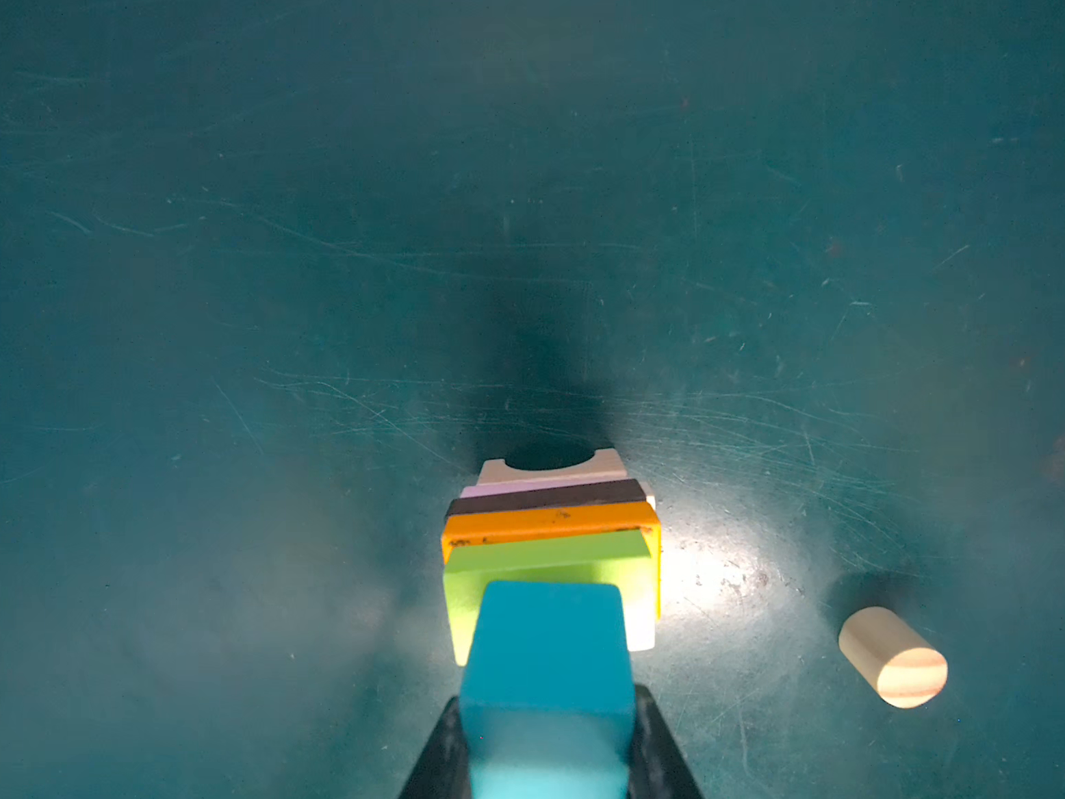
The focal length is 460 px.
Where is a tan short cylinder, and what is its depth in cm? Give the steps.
Position in the image: (902, 667)
Opposite edges: (869, 683), (914, 631)
Span in the image = sqrt((914 - 869)**2 + (683 - 631)**2) = 69 px
Actual span ~ 3.0 cm
Distance = focal length * actual span / span in the image = 460 * 3.0 / 69 = 20.0 cm
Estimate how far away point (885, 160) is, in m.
0.173
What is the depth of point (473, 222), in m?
0.180
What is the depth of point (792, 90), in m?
0.167
